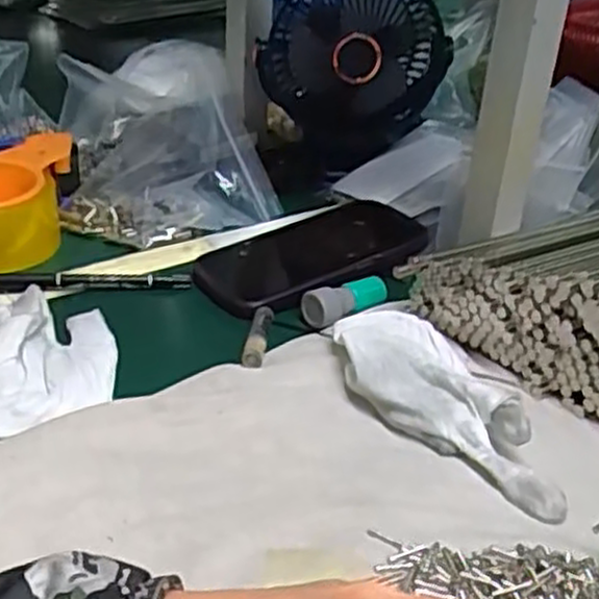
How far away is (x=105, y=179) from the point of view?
0.64 metres

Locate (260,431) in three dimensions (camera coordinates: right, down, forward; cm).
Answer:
(-2.1, 7.2, 42.8)

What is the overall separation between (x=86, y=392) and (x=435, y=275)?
22.4cm

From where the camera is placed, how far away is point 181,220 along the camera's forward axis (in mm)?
619

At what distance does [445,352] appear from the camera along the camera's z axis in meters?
0.49

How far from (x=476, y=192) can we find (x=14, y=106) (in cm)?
49.3

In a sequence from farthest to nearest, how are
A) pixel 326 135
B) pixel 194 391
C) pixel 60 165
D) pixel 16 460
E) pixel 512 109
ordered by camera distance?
pixel 326 135 > pixel 60 165 > pixel 512 109 > pixel 194 391 > pixel 16 460

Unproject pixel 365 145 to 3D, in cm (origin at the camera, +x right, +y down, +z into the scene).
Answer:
(5.9, -13.9, 72.5)

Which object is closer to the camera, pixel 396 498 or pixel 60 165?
pixel 396 498

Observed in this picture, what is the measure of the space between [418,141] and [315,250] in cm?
13.7

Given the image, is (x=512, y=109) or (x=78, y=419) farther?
(x=512, y=109)

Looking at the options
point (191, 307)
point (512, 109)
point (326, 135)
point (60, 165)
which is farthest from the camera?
point (326, 135)

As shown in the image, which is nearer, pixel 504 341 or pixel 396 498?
pixel 396 498

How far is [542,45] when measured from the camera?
49.0 centimetres

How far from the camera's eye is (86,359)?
0.46 meters

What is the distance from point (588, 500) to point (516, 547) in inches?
2.17

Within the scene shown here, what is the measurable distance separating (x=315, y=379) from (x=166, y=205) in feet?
0.72

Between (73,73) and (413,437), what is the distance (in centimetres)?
42.7

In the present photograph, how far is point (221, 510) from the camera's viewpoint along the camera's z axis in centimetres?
37.9

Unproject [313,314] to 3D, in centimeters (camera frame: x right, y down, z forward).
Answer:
(0.9, 1.0, 52.1)

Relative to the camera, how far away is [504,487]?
1.298 ft

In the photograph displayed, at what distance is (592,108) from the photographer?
60.0cm

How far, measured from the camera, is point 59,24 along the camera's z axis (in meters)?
1.36
